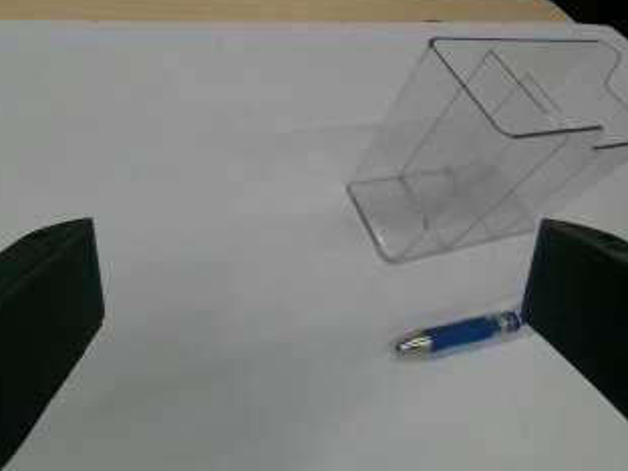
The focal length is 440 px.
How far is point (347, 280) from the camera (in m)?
0.23
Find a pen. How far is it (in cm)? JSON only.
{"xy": [478, 329], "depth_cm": 22.2}
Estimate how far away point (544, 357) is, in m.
0.24
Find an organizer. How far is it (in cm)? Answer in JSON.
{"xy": [552, 115], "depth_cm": 23.5}
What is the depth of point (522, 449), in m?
0.20
